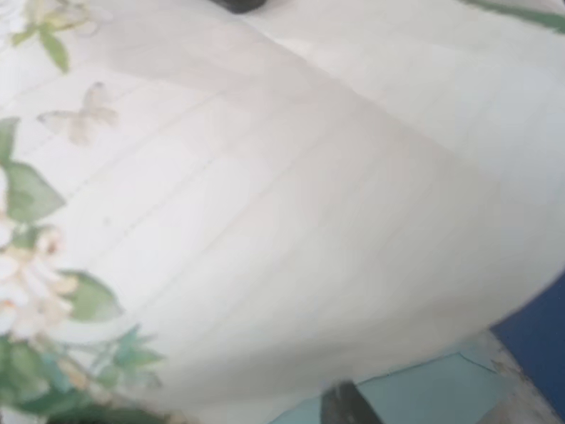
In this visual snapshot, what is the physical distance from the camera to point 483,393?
0.298 metres

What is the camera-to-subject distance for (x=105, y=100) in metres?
0.086

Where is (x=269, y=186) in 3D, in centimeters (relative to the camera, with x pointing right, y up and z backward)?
(-0.3, 0.4, -8.4)

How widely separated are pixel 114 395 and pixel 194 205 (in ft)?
0.094

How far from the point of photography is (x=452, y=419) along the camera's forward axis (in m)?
0.289

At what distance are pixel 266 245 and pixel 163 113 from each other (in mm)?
30

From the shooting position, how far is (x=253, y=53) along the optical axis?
0.344ft

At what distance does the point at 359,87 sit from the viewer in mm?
107

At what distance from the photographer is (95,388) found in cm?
7.1

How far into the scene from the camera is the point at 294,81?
103 millimetres

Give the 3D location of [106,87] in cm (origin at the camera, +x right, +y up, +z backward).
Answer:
(-3.5, 2.3, -8.8)

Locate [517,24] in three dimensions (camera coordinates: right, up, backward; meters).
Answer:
(0.058, 0.045, -0.124)

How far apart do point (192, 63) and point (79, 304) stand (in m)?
0.052

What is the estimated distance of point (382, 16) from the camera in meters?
0.122

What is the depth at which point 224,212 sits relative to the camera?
0.263ft

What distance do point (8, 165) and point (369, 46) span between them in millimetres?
84
